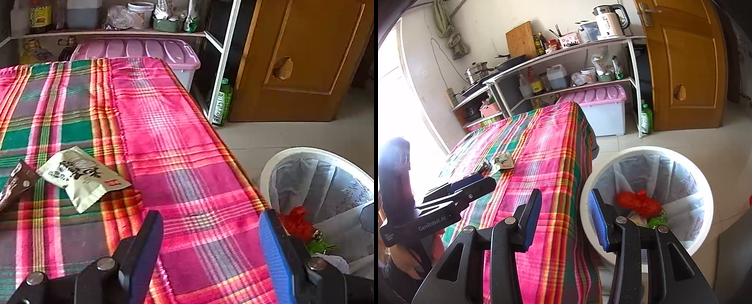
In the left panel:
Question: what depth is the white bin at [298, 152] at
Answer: 35.5 cm

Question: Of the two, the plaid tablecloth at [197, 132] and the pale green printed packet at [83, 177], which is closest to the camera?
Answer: The pale green printed packet

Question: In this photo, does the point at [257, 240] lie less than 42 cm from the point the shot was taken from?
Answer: Yes

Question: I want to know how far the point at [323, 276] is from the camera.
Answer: 6.4 cm

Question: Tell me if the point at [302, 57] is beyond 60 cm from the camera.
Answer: Yes

